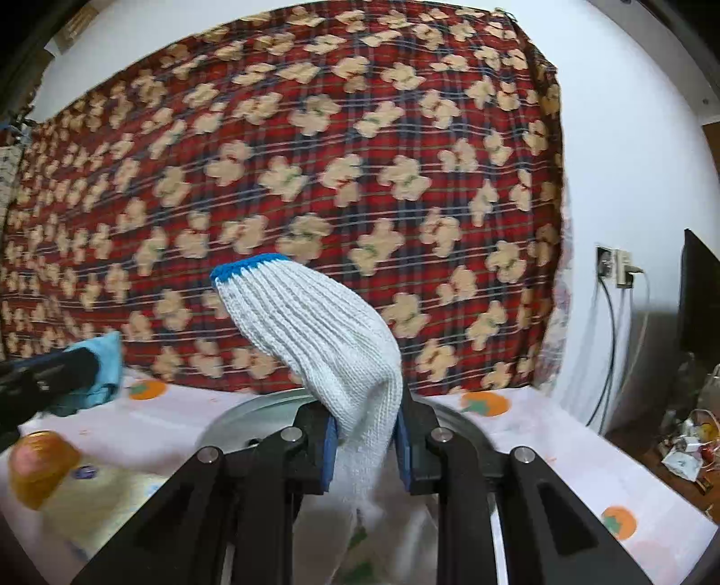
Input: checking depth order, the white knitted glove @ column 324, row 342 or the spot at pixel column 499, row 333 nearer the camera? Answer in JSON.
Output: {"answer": "white knitted glove @ column 324, row 342"}
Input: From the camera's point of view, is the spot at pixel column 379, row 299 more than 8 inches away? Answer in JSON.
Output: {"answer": true}
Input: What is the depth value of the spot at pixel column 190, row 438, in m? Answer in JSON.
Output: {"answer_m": 0.284}
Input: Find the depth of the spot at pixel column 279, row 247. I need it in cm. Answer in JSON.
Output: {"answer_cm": 37.6}
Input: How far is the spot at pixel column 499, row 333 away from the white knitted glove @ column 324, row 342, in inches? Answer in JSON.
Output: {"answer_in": 17.3}
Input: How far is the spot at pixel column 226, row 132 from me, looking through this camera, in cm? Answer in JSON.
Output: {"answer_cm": 33.6}
